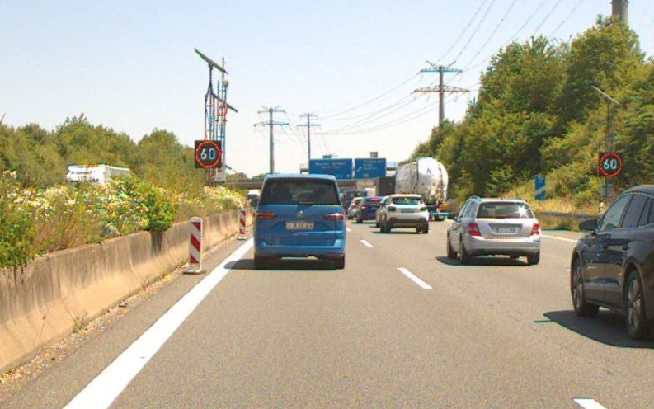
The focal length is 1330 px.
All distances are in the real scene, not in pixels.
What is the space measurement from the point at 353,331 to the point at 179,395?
198 inches

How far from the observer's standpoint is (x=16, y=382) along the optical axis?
1064cm

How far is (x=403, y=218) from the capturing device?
53517mm

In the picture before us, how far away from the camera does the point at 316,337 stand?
14.0 metres

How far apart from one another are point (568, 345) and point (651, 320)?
0.95 meters

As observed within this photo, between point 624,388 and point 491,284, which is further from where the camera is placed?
point 491,284

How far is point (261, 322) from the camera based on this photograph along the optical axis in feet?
51.3

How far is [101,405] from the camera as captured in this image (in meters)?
9.60

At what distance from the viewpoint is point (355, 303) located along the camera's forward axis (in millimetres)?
18534

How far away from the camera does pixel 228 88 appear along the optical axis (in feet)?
200

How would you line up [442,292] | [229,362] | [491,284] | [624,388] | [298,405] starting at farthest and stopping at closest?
[491,284] > [442,292] > [229,362] > [624,388] > [298,405]

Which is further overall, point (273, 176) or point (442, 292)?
point (273, 176)

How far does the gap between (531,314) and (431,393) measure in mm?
6912

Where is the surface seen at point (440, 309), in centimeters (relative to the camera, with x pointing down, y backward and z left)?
(132, -1750, -150)

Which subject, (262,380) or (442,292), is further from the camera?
(442,292)

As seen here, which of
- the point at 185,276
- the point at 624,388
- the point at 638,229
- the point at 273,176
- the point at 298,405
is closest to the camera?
the point at 298,405

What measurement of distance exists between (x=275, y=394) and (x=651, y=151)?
60243 millimetres

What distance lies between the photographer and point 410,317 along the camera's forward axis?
643 inches

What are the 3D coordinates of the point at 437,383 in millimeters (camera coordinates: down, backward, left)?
(1379, -10723, -891)

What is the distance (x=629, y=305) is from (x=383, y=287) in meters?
7.48

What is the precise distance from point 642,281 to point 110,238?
27.5 ft

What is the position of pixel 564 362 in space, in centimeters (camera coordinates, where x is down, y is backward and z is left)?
(136, -1199, -214)

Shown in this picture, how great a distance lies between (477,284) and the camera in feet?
74.1
